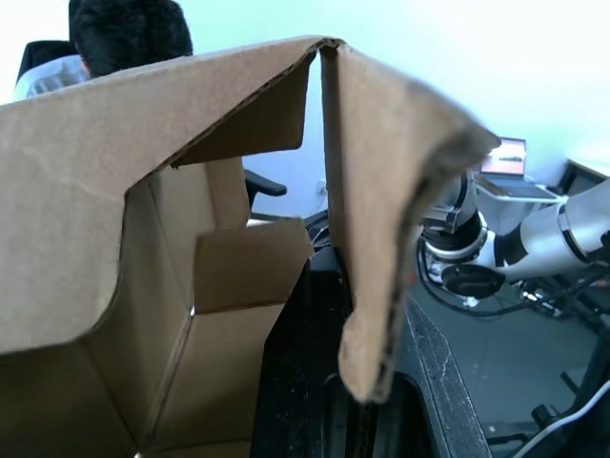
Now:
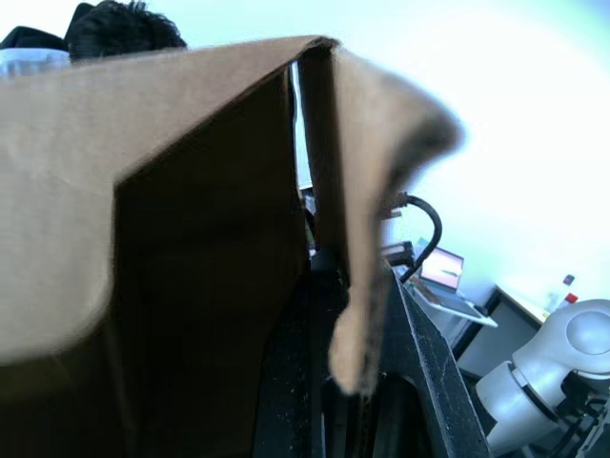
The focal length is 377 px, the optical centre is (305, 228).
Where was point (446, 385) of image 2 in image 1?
on the gripper
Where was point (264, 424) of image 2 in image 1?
on the gripper
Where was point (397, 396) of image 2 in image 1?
on the gripper
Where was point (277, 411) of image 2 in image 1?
on the gripper
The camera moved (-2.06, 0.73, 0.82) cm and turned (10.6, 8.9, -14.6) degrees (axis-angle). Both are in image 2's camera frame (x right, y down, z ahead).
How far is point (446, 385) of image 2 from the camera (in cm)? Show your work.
In image 1: it moves with the camera, so can't triangulate
Estimated depth ~ 6.3 cm
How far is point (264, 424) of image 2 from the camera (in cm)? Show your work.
In image 1: it moves with the camera, so can't triangulate
Estimated depth ~ 5.7 cm
